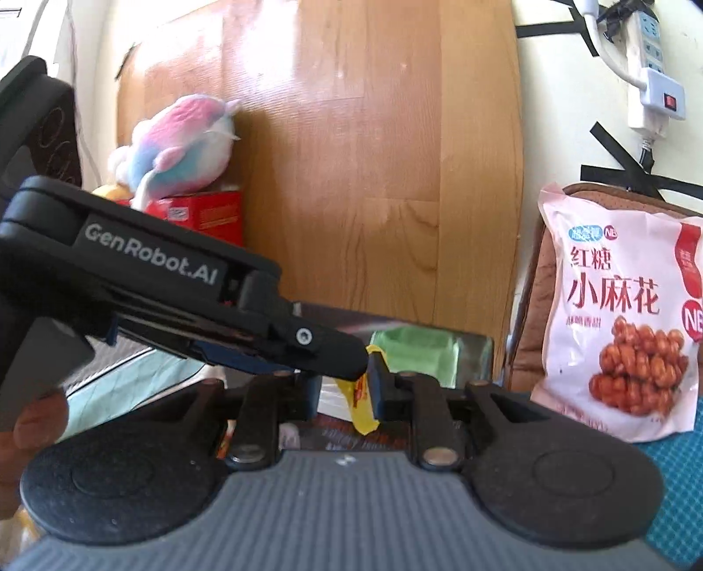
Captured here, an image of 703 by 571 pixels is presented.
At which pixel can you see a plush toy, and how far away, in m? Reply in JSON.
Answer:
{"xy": [175, 145], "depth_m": 0.310}

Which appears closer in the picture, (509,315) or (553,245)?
(553,245)

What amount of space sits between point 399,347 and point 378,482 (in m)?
0.242

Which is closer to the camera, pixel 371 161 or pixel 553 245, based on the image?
pixel 553 245

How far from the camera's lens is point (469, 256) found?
13.35 inches

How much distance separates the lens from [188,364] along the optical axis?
343 millimetres

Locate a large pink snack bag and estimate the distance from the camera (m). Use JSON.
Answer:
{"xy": [615, 325], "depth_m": 0.203}

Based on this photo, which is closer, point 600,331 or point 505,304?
point 600,331

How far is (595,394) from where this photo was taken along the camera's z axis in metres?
0.206

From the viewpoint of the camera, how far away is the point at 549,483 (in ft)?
0.131

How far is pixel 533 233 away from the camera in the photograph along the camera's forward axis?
0.305m

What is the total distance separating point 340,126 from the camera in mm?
348

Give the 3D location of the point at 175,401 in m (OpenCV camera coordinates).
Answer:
(-0.043, 0.030, 0.072)

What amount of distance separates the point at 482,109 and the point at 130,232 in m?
0.330

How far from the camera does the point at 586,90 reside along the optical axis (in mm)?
236

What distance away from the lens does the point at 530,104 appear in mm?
270

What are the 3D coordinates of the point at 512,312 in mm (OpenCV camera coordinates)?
(196, 34, 346)

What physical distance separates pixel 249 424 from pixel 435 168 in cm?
31.4

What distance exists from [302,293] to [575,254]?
33.6cm

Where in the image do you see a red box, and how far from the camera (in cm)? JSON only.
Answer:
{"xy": [206, 215], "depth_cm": 36.8}
